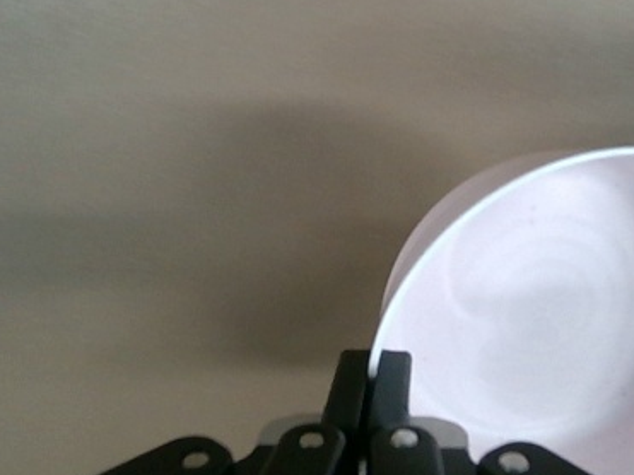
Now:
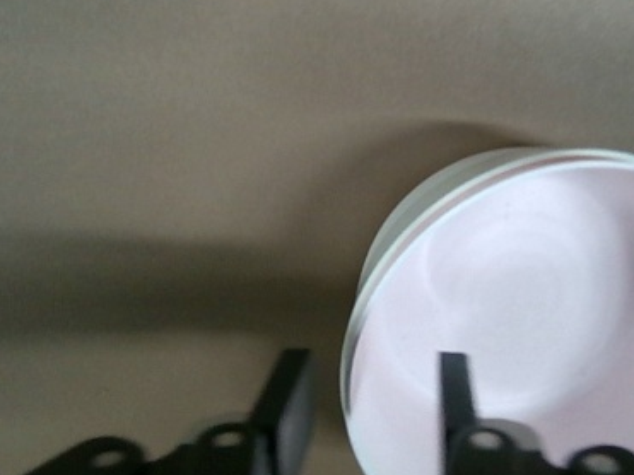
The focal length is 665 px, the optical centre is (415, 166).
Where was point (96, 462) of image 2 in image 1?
on the gripper
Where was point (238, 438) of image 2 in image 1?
on the gripper
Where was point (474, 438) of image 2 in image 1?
on the gripper
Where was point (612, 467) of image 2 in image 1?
on the gripper
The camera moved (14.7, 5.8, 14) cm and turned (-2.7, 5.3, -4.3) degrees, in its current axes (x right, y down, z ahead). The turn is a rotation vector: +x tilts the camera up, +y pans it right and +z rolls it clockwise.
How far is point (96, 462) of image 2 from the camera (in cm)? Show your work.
Match in image 1: it moves with the camera, so can't triangulate
Depth: about 10.8 cm
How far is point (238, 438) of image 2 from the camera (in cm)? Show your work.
Match in image 1: it moves with the camera, so can't triangulate
Depth: about 11.9 cm
